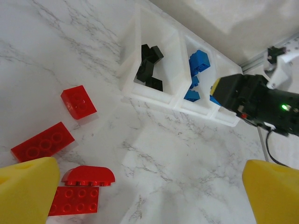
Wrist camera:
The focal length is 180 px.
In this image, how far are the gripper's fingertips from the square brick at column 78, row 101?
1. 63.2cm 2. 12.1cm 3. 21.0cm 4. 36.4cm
3. 21.0cm

